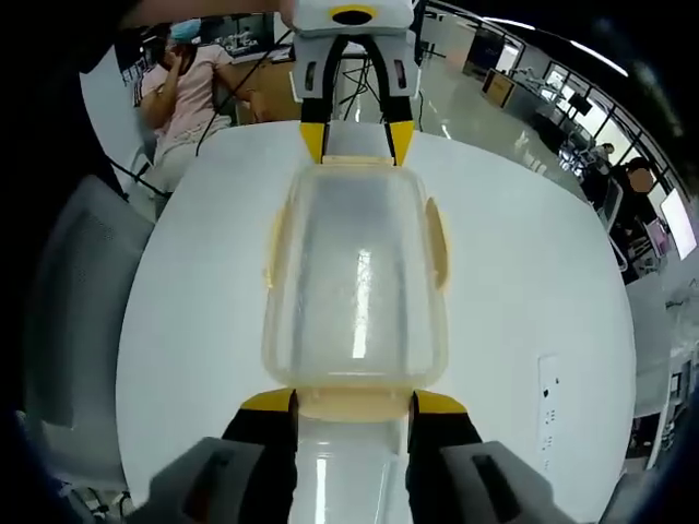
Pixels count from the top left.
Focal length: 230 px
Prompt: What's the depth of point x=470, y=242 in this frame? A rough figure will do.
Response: approximately 29 cm

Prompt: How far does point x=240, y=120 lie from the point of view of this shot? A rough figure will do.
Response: approximately 76 cm

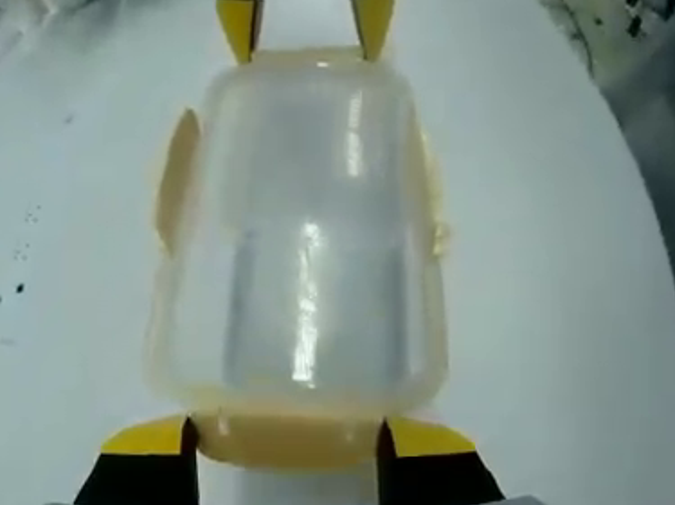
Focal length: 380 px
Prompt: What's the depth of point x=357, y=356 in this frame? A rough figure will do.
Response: approximately 20 cm

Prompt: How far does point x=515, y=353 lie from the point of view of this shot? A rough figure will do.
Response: approximately 23 cm

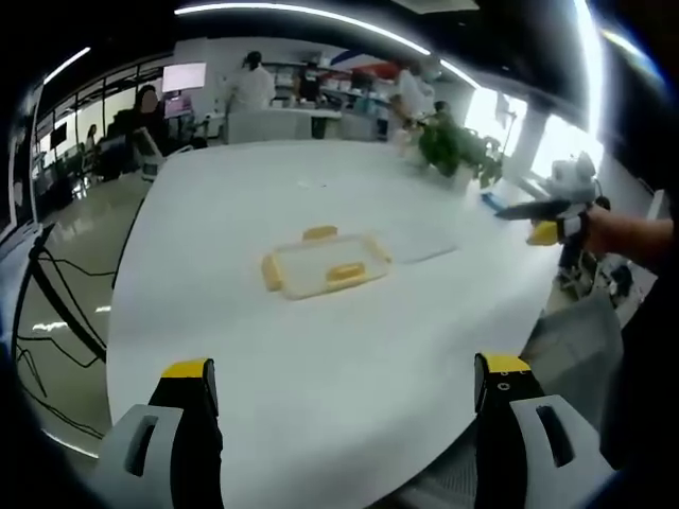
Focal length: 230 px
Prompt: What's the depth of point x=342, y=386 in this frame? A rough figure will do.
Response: approximately 21 cm

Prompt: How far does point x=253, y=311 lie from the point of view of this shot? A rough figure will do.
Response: approximately 27 cm

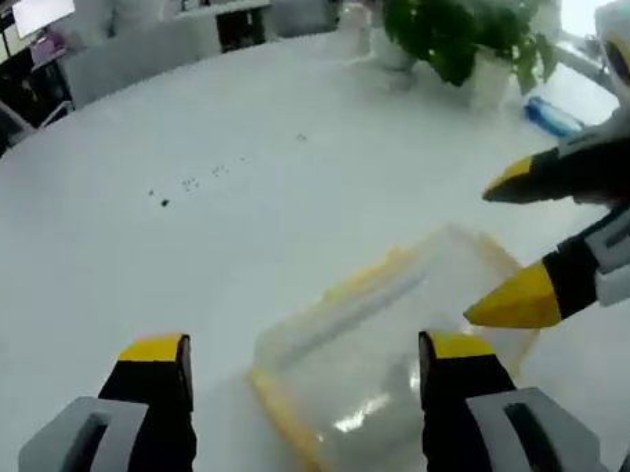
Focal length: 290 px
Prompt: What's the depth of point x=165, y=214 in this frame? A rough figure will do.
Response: approximately 31 cm

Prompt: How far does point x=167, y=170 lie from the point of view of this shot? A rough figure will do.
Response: approximately 36 cm

